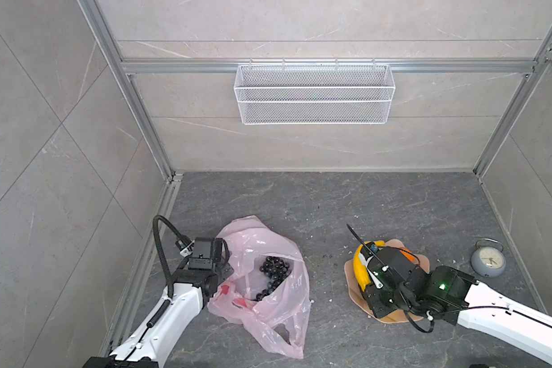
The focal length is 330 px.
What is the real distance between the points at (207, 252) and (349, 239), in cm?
49.9
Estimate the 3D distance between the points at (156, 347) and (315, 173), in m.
0.859
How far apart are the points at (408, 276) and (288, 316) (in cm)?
36.9
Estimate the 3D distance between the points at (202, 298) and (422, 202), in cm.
82.0
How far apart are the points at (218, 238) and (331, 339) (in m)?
0.402
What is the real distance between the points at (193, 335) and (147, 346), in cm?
43.4
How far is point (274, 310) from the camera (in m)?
0.832
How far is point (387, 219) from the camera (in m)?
1.096
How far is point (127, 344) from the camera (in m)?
0.455
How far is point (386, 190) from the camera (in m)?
1.173
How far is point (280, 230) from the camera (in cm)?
106.4
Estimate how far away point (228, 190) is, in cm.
117.8
